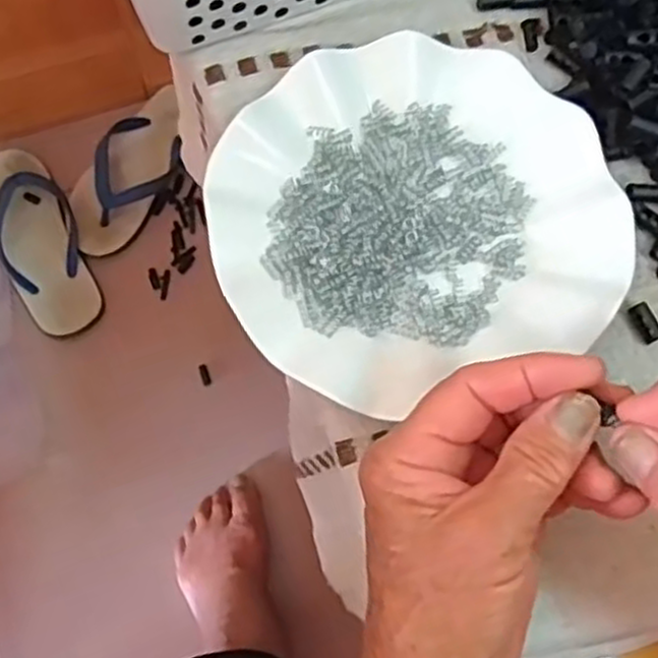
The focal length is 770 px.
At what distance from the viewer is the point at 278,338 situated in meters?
0.332

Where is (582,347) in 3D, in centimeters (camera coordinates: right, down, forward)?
(10.8, 0.8, 33.6)

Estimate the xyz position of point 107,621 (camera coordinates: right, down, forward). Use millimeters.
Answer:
(-228, 301, 801)

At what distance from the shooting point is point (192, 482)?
850 millimetres

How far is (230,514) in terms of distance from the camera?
77.9 cm

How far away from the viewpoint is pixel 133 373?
2.794ft

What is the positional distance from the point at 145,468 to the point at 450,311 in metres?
0.572

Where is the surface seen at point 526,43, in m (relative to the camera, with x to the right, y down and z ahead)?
(0.103, -0.150, 0.404)

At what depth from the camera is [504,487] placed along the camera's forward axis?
10.32 inches

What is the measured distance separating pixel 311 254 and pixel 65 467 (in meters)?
0.570

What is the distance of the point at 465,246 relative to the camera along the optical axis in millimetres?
364

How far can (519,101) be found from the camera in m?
0.374

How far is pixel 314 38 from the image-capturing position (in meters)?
0.399

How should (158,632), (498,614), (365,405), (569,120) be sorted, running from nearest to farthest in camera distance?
1. (498,614)
2. (365,405)
3. (569,120)
4. (158,632)

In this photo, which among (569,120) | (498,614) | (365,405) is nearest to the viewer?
(498,614)

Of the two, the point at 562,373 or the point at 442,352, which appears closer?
the point at 562,373

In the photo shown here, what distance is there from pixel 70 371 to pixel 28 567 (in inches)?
8.02

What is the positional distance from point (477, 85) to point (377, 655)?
260 millimetres

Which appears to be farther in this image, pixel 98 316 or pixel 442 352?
pixel 98 316

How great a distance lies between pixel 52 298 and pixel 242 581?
364 millimetres

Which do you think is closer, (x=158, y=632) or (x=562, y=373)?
(x=562, y=373)

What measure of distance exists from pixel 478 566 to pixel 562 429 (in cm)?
5.6

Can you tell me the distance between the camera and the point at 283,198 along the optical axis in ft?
1.176
